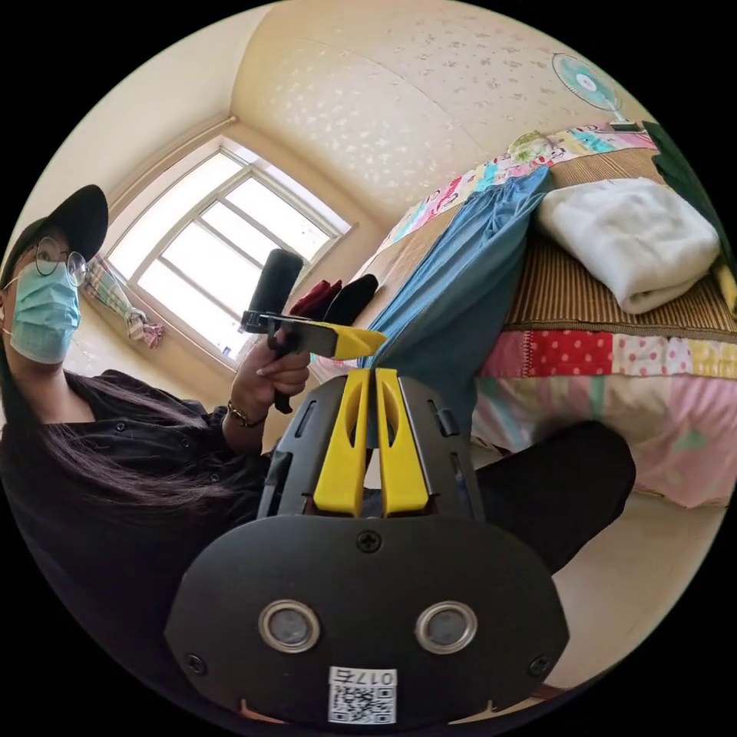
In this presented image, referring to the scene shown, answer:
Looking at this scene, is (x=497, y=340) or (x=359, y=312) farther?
(x=359, y=312)

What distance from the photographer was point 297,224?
1577 mm

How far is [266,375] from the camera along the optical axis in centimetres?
23.7

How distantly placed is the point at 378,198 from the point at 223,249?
133.2 cm

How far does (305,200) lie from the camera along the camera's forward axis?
1.50 m

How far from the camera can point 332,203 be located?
1.49 meters

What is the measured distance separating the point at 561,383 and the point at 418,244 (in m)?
0.73

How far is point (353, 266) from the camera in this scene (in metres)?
1.65

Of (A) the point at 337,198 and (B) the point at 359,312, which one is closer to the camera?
(B) the point at 359,312

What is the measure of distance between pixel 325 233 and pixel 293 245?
33.5 centimetres

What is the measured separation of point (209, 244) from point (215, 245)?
5.7cm

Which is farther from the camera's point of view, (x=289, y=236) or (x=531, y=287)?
(x=289, y=236)

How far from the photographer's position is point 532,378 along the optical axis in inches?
7.25

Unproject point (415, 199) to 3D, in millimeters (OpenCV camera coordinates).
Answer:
(361, -1343, 1281)

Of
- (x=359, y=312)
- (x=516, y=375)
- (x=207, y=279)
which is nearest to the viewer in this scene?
(x=516, y=375)

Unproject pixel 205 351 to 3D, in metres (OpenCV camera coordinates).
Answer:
(-1.134, -0.168, 1.234)

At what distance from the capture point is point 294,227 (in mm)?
1568

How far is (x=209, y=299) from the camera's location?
130.8 cm

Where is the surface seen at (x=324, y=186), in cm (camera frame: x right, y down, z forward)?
(-38.6, -166.9, 142.4)

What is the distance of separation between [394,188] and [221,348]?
180.7 centimetres

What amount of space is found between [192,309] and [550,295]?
1937 millimetres

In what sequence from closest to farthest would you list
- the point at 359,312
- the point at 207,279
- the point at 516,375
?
the point at 516,375, the point at 359,312, the point at 207,279

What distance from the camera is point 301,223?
1.59 m
